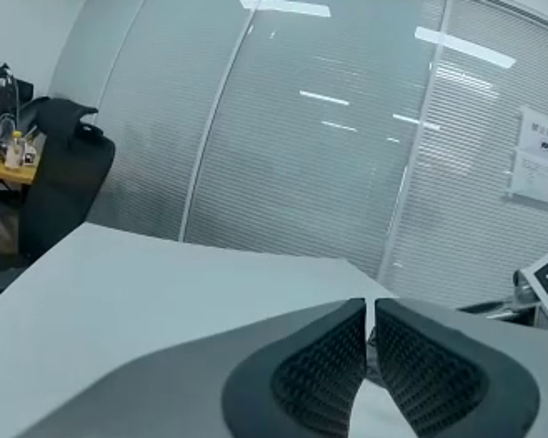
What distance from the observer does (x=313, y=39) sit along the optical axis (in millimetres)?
1114

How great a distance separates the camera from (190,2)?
1.371 m

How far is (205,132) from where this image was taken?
1.366 metres

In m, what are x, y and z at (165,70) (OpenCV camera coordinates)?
(-0.724, -0.866, 1.449)

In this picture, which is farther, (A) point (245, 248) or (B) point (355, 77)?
(A) point (245, 248)

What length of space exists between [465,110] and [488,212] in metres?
0.523

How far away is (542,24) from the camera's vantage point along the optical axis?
60.0cm

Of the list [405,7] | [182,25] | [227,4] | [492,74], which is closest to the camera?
[492,74]

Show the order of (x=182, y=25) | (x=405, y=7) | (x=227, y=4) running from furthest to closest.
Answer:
(x=182, y=25), (x=227, y=4), (x=405, y=7)

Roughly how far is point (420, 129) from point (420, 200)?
1.137ft

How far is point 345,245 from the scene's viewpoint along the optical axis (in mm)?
1165

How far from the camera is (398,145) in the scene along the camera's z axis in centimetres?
102.2

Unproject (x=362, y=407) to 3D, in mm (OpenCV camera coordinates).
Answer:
(111, 297, 337)

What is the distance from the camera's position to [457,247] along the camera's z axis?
96.9 cm

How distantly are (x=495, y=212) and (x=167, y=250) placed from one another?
134.3cm

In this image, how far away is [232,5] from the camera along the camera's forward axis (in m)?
1.268

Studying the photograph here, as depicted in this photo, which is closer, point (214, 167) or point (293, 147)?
point (293, 147)

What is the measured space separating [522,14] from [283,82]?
57.47 inches

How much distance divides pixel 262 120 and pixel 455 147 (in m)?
0.972

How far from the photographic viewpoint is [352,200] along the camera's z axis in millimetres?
1130

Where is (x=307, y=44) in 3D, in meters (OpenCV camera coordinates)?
(0.117, -0.903, 1.129)

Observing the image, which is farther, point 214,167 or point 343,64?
point 214,167

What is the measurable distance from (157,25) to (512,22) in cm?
224.9
